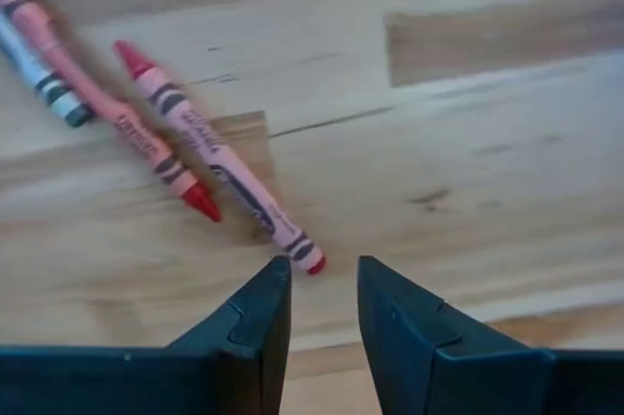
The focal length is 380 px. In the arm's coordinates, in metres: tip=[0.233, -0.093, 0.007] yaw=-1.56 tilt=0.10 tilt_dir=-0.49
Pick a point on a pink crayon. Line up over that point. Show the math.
Pink crayon: pixel (186, 120)
Going straight down, the gripper lands at: (321, 255)
Offset right in the image ≈ -0.042 m
Offset up in the image ≈ 0.043 m
Image right, in the arm's axes = (cos(yaw), sin(yaw)) = (cos(-1.56), sin(-1.56)) = (0.011, -1.000)
Image up, in the arm's axes = (-sin(yaw), cos(yaw)) = (1.000, 0.011)
Move = offset right * image right + offset up * image up = -0.042 * (0.011, -1.000) + 0.043 * (1.000, 0.011) = (0.043, 0.042) m
Target = tip + move = (0.233, -0.093) + (0.043, 0.042) = (0.276, -0.051) m
Distance to move = sqrt(0.043^2 + 0.042^2) = 0.060 m
Lined up before the move (within 0.02 m)? 0.060 >= 0.02, so no
